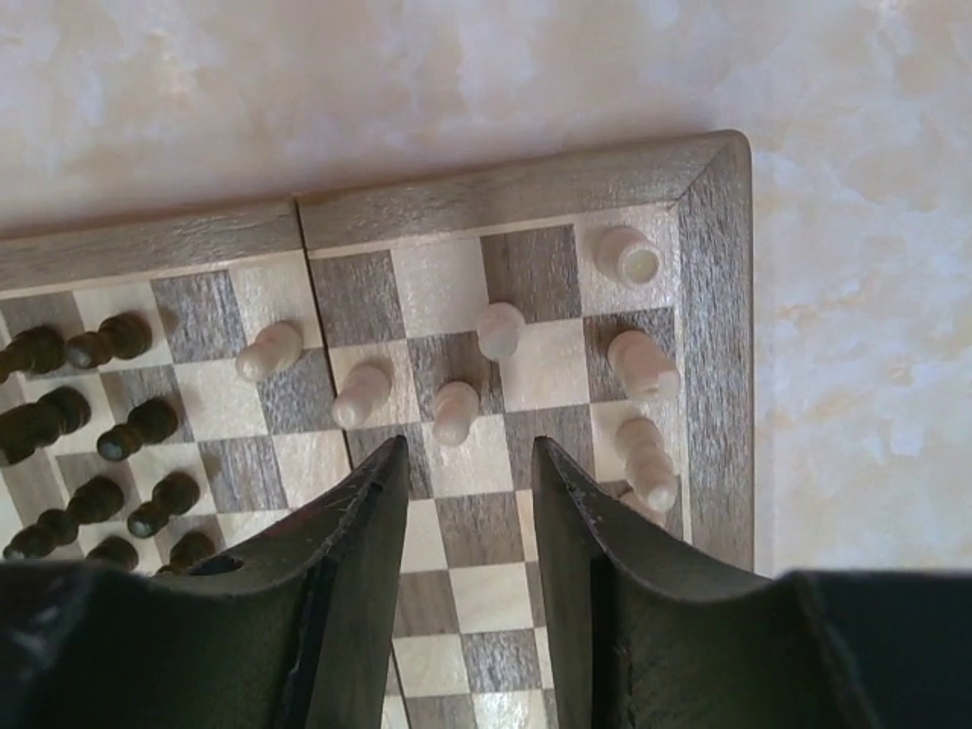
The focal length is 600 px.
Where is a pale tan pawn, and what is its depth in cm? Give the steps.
Pixel: (275, 350)
Endpoints: (255, 341), (284, 370)
Apparent size = √((284 - 255)² + (370 - 341)²) = 41 px
True size ≈ 1.3 cm
Depth = focal length × true size / apparent size = 600 × 1.3 / 41 = 19.0 cm
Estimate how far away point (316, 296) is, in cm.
20.2
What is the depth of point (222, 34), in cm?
20.4
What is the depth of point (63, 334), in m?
0.214
